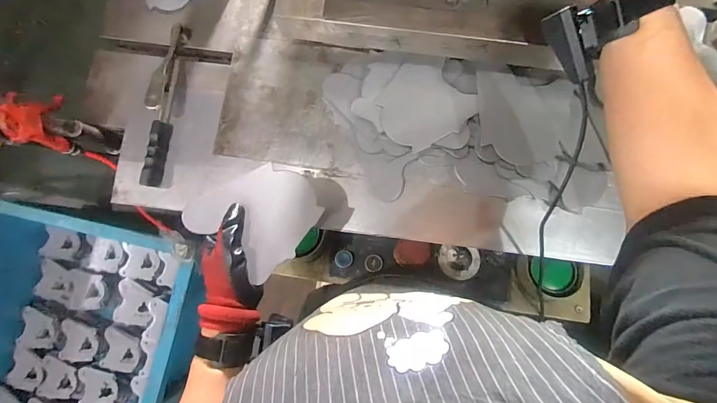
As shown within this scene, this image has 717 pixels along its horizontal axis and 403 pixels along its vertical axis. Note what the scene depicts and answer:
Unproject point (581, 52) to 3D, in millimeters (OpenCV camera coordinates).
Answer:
(209, -139, 346)

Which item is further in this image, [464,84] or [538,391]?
[464,84]

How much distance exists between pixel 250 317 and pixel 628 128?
410mm

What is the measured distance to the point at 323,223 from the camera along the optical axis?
0.559m

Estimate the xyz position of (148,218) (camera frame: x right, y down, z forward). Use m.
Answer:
(-0.581, 0.046, 1.022)

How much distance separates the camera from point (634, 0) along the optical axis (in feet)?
0.953

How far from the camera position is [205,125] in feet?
1.955

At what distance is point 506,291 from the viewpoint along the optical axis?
0.613 metres

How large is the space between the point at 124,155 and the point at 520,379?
2.093 ft

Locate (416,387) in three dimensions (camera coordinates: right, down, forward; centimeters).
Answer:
(3.9, 12.5, 24.7)

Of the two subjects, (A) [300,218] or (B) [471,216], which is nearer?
(A) [300,218]

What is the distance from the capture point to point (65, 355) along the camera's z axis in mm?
1308

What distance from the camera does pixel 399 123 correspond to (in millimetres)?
526

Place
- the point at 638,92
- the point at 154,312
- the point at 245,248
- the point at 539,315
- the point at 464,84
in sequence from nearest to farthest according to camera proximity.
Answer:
1. the point at 638,92
2. the point at 245,248
3. the point at 464,84
4. the point at 539,315
5. the point at 154,312

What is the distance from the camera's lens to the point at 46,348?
1.324 m

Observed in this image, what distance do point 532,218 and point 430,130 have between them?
0.199m

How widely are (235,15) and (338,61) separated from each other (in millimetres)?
192

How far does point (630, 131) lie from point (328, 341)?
30.2cm

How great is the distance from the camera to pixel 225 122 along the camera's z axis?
23.39 inches

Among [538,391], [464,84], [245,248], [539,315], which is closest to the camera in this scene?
[538,391]

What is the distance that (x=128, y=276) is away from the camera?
131.3 cm

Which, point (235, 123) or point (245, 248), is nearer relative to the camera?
point (245, 248)

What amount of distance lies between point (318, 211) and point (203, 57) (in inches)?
14.89
